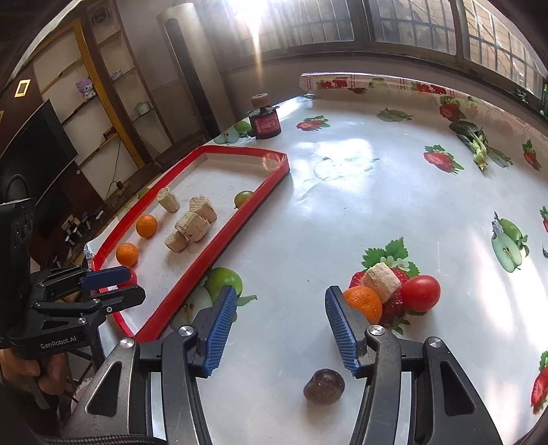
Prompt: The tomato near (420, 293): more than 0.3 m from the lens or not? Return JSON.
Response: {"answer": false}

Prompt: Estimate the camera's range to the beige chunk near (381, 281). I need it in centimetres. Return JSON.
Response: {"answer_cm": 14.9}

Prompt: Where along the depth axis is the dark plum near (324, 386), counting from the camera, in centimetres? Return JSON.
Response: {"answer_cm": 11.1}

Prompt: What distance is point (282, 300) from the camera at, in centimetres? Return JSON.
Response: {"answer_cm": 18.2}

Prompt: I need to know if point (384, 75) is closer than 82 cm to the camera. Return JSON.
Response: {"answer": true}

